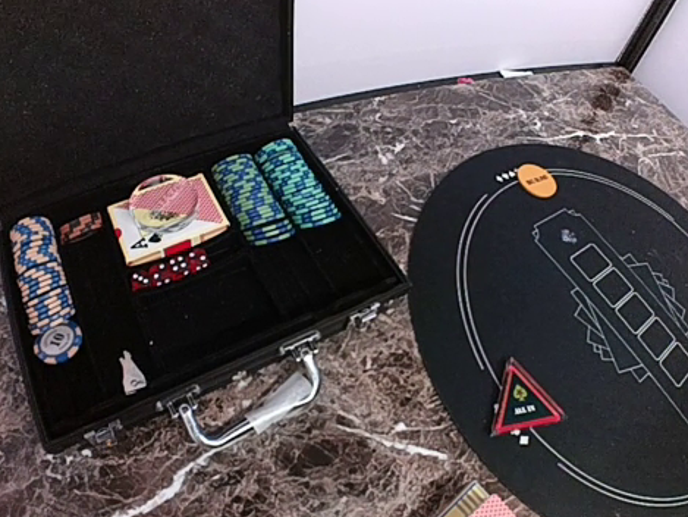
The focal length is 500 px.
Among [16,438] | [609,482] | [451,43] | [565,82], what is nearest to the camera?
[16,438]

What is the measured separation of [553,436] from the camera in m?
0.362

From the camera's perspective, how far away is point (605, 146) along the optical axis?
0.622 metres

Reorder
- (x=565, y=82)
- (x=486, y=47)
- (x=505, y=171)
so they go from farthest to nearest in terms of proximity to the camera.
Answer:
(x=565, y=82) → (x=486, y=47) → (x=505, y=171)

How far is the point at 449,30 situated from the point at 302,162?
1.022ft

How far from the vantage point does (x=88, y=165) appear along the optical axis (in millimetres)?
394

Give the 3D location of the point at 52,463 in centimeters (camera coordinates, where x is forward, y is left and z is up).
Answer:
(29.6, 21.0, -14.0)

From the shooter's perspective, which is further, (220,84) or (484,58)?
(484,58)

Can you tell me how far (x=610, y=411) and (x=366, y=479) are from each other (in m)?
0.226

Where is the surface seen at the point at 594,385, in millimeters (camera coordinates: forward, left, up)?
(395, -220, -110)

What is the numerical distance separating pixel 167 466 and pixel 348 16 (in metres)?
0.466

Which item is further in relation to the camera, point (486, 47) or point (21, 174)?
point (486, 47)

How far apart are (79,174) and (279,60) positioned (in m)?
0.206

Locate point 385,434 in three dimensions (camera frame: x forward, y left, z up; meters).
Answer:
(0.350, -0.029, -0.127)

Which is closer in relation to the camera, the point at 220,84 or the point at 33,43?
the point at 33,43

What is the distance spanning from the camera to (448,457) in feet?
1.132

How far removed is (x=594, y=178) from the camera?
568mm

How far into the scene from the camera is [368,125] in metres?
0.550

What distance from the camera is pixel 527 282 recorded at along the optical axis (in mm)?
452

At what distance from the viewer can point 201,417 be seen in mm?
337

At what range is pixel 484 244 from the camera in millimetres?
471

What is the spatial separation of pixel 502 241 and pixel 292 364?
0.241 meters

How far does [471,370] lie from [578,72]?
612 mm
